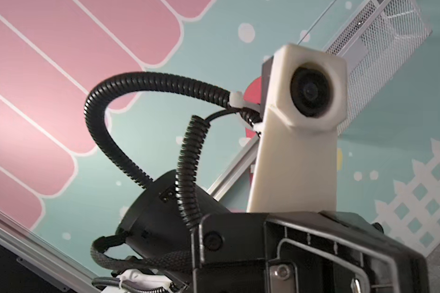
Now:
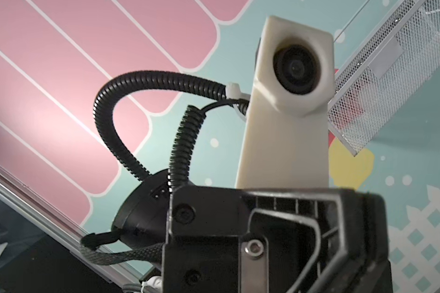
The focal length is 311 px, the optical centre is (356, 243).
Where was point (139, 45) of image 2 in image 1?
[98, 41]
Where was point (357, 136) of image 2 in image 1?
hidden
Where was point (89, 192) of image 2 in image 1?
[40, 193]
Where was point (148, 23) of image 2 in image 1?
[105, 18]
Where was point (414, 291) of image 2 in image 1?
hidden
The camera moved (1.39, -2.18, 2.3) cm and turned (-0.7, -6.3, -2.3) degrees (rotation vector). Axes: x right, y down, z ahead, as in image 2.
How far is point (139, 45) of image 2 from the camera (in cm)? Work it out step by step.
Match in image 1: (98, 41)
Lens distortion: small, but non-square pixels can throw off triangulation
Estimated depth: about 56.3 cm
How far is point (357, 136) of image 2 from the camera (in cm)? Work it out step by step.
Match in image 1: hidden, so can't triangulate
Estimated depth: about 49.6 cm
